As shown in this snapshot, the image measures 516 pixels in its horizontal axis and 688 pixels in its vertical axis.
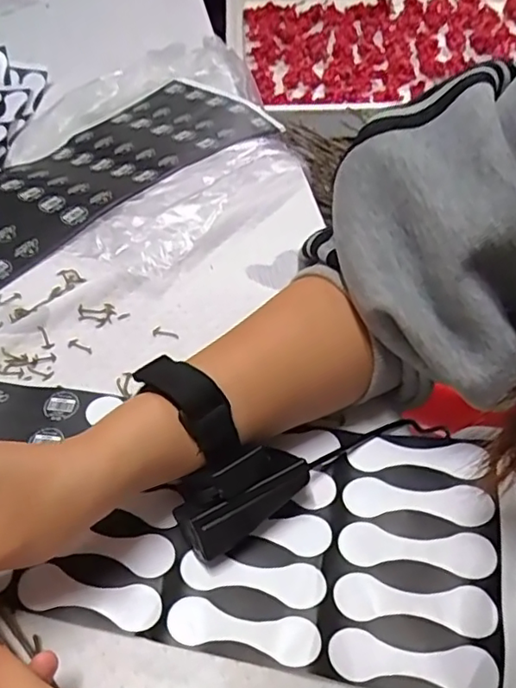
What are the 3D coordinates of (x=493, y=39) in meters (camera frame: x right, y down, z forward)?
(0.380, -0.484, 1.171)

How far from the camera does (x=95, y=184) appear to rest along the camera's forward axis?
522mm

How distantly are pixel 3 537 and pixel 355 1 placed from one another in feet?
4.069

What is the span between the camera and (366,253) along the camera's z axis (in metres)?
0.311

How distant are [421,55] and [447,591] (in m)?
1.042

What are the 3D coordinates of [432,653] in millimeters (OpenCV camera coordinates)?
(82, 145, 259)

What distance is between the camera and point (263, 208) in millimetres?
506

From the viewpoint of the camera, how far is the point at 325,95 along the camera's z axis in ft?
3.420

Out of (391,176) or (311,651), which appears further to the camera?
(391,176)

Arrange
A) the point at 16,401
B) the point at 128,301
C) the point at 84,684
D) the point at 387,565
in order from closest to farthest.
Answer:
the point at 84,684
the point at 387,565
the point at 16,401
the point at 128,301

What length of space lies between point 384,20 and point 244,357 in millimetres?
1065

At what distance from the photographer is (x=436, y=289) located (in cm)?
30.1

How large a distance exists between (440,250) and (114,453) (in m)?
0.175

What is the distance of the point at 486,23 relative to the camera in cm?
120.8

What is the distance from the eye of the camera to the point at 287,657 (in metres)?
0.257

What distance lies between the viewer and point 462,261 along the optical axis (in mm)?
288

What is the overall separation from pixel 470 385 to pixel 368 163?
0.119m

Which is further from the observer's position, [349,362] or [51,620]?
[349,362]

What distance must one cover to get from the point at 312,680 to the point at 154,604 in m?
0.084

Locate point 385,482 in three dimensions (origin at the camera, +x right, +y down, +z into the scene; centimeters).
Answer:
(7.0, 8.0, 32.8)

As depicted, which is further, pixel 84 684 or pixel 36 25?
pixel 36 25

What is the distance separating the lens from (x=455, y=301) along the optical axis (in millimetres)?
295

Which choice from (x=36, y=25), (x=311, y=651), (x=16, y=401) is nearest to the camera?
(x=311, y=651)
